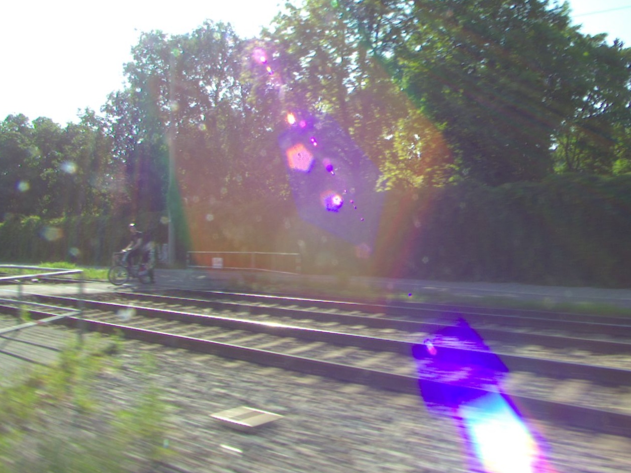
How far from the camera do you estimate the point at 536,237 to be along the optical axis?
557 inches

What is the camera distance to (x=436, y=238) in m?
16.4

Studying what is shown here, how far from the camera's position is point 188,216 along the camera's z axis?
25766mm

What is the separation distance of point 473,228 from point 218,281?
29.6 ft

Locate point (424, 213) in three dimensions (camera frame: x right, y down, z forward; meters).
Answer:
(3.75, -0.77, 16.61)

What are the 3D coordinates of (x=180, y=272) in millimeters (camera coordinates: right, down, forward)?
(-5903, 1535, 22859)

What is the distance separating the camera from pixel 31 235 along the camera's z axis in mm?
38411

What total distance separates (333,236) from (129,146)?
1200 inches

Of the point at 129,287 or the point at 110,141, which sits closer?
the point at 129,287

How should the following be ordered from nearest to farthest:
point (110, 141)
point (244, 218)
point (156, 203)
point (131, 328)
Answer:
1. point (131, 328)
2. point (244, 218)
3. point (156, 203)
4. point (110, 141)

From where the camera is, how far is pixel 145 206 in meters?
30.3

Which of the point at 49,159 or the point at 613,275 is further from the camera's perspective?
the point at 49,159

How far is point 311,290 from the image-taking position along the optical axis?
45.3 feet

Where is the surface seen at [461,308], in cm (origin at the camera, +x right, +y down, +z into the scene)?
(310, 146, 1013)

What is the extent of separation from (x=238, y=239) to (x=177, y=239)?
468cm

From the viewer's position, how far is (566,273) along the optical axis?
1360 centimetres

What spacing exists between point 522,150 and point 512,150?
1102 mm

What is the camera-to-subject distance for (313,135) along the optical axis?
75.8 feet

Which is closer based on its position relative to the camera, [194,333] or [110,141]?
[194,333]

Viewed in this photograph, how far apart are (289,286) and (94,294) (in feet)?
17.8

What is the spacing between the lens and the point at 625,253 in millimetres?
12598

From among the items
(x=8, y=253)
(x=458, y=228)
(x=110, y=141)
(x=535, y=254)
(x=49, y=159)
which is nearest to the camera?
(x=535, y=254)

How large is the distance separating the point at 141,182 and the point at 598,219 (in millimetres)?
24372
